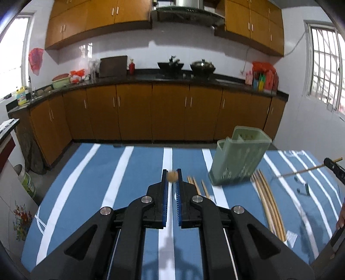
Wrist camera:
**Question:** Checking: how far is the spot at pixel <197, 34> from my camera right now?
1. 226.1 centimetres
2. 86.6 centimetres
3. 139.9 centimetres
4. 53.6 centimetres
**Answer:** 3

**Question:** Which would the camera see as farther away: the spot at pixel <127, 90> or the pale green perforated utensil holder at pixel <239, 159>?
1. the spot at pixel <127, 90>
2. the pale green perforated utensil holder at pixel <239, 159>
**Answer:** 1

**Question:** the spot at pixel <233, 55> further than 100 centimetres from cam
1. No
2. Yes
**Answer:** 2

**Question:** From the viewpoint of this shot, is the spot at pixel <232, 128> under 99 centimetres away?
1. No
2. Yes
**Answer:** 1

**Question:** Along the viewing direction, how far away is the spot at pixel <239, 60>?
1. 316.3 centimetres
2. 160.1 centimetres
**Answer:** 2

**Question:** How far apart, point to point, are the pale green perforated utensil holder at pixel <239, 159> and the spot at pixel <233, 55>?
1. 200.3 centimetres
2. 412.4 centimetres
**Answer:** 1

